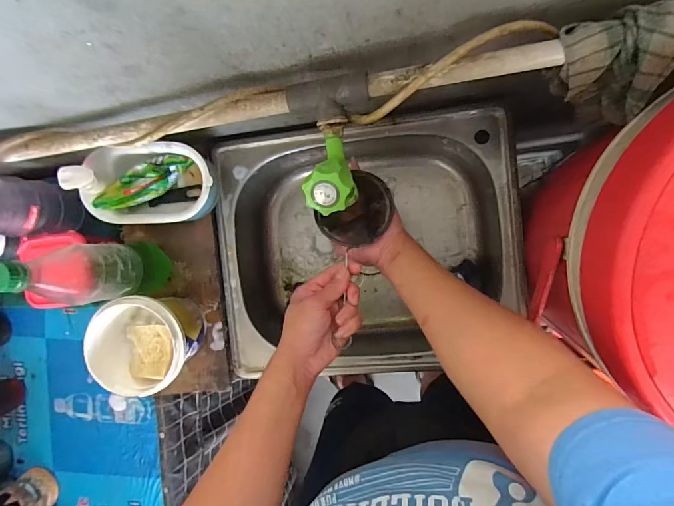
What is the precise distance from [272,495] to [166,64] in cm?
44.4

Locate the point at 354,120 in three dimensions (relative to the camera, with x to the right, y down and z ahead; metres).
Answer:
(0.019, -0.142, 0.417)

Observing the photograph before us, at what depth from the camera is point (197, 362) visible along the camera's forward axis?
2.140ft

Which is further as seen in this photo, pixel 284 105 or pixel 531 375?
pixel 284 105

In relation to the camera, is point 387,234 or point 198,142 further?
point 198,142

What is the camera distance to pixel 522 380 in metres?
0.323

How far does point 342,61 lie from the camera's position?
430 millimetres

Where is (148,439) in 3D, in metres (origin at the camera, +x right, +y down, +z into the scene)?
(-0.327, 0.324, 0.677)

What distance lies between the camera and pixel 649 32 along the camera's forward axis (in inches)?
12.70

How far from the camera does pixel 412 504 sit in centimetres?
32.4

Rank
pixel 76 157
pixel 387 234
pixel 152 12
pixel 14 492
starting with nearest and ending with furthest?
1. pixel 152 12
2. pixel 387 234
3. pixel 76 157
4. pixel 14 492

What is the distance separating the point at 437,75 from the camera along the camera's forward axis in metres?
0.370

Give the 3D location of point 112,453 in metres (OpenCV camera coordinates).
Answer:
(-0.402, 0.360, 0.699)

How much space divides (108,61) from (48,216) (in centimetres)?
32.5

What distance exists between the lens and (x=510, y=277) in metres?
0.588

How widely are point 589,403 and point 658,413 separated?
111mm

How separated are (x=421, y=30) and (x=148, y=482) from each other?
81.7 cm

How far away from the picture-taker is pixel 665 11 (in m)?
0.319

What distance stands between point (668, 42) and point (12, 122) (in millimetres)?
686

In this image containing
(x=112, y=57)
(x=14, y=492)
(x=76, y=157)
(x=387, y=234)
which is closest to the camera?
(x=112, y=57)

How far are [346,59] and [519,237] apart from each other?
357 millimetres

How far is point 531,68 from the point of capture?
359 mm
